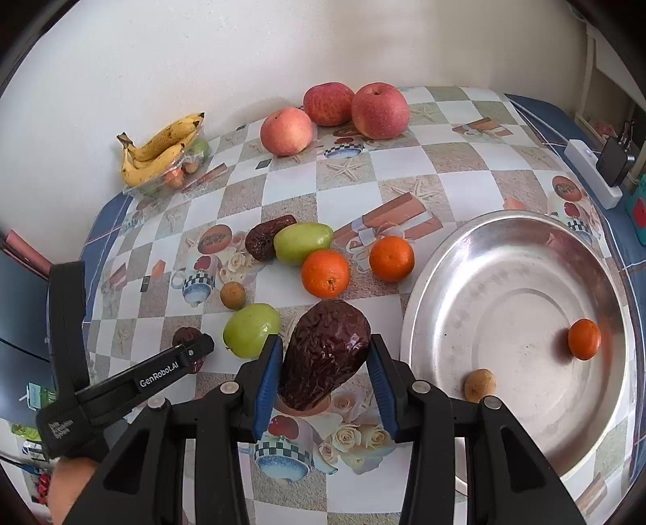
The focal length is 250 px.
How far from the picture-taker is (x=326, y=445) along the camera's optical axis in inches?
6.33

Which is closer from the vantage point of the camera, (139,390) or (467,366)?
(139,390)

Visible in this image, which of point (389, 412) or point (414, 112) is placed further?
point (414, 112)

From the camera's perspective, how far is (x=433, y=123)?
28.2cm

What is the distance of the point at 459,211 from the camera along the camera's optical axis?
0.208 m

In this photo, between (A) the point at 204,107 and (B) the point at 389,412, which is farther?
(A) the point at 204,107

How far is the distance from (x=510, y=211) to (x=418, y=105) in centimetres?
25.6

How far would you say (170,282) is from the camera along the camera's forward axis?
0.278m

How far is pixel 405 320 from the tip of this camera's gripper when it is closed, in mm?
62

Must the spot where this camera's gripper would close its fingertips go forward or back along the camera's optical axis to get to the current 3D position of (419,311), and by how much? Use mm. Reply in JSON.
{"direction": "forward", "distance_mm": 29}

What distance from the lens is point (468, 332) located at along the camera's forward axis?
0.169 meters

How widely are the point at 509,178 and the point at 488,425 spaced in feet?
0.884

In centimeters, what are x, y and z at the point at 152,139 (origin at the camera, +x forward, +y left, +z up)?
(32.2, 31.1, 25.3)

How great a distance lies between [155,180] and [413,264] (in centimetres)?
42.5

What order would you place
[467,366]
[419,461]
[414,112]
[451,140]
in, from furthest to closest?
[414,112]
[451,140]
[467,366]
[419,461]

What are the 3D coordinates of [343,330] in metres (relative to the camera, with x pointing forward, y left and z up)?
(0.105, -0.009, -0.023)

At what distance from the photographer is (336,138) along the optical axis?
0.311 meters

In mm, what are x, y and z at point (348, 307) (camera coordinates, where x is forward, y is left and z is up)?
(112, -12, -14)

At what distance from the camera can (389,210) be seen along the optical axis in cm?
22.9

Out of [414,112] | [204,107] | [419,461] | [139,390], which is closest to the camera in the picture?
[419,461]

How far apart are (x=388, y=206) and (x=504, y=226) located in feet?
0.372

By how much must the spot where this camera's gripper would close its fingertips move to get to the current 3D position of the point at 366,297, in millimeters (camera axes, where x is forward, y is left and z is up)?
(77, -37, 20)

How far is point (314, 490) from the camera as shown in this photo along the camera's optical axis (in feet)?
0.475

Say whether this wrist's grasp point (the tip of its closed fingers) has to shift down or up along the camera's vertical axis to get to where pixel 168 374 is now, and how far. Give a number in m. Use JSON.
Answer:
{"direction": "down", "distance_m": 0.024}

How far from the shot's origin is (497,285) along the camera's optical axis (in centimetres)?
17.5

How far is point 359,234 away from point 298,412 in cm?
16.7

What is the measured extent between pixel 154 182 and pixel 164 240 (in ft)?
0.425
